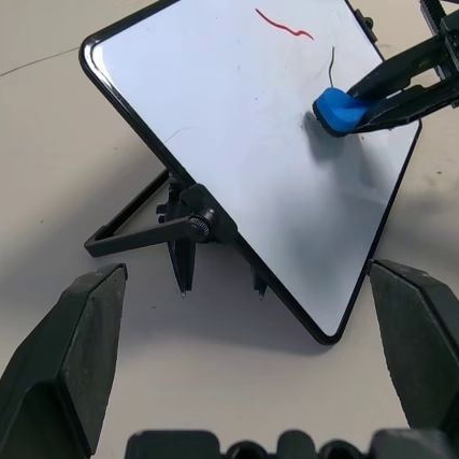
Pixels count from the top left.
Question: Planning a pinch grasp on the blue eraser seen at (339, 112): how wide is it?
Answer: Approximately 31 mm.

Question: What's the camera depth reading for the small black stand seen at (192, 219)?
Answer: Roughly 203 mm from the viewpoint.

